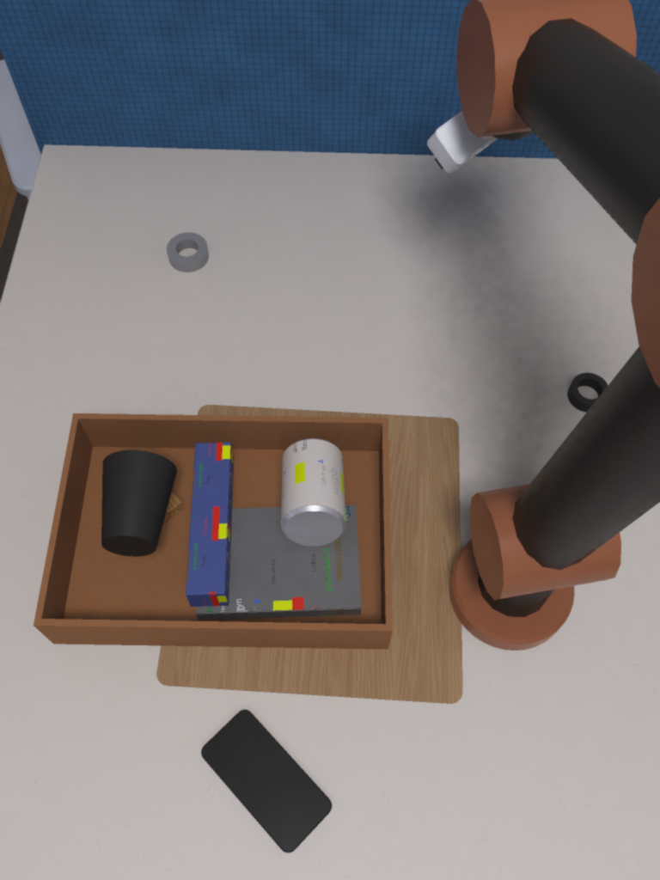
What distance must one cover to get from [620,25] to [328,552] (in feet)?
1.973

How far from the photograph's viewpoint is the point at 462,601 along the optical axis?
3.068 feet

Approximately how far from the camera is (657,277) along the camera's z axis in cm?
41.0

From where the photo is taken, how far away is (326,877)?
83.6 centimetres

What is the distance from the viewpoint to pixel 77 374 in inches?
44.14

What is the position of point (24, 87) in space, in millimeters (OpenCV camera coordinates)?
(-453, -523, 1234)

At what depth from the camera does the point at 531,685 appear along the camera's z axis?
928mm

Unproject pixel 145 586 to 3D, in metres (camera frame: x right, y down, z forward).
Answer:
(-0.216, 0.172, 0.975)

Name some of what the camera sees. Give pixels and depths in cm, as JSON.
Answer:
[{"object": "can", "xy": [313, 492], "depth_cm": 93.1}]

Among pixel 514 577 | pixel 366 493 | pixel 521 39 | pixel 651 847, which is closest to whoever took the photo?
pixel 521 39

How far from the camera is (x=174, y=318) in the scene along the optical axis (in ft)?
3.827

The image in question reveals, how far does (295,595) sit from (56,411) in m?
0.413

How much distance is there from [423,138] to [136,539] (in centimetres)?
78.0

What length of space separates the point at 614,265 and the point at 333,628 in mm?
700

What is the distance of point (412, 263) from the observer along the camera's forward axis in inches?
47.89

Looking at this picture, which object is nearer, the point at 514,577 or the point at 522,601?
the point at 514,577

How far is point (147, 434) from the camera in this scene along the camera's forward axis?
103.2 centimetres

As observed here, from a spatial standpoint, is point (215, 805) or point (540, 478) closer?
point (540, 478)
